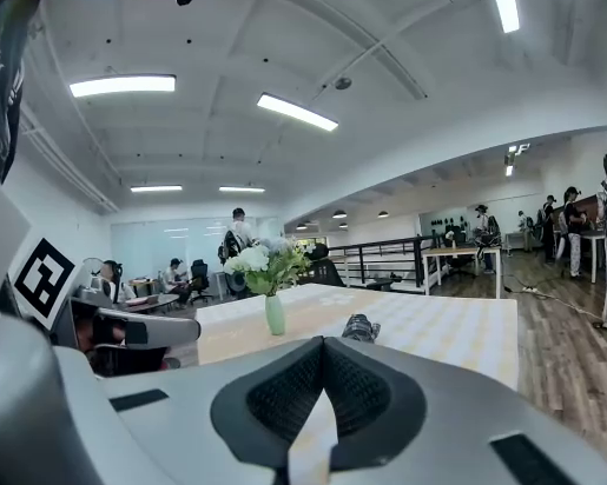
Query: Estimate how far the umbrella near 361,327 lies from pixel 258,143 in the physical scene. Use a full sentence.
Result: A string stretched from pixel 258,143 to the umbrella near 361,327 would measure 4.95 m.
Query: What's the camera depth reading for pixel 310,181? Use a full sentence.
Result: Pixel 310,181 has a depth from the camera of 5.37 m.
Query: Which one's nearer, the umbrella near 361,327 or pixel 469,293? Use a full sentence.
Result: Of the umbrella near 361,327 and pixel 469,293, the shallower in depth is the umbrella near 361,327.
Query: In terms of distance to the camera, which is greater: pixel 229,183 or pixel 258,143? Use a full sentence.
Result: For pixel 229,183 versus pixel 258,143, the deeper object is pixel 229,183.
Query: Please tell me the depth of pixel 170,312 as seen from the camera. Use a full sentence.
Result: Relative to the camera, pixel 170,312 sits at a depth of 3.74 m.
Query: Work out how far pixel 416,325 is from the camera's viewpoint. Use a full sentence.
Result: Measured from the camera, pixel 416,325 is 0.43 m away.
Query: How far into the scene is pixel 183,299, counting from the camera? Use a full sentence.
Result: By my estimate, pixel 183,299 is 4.10 m from the camera.
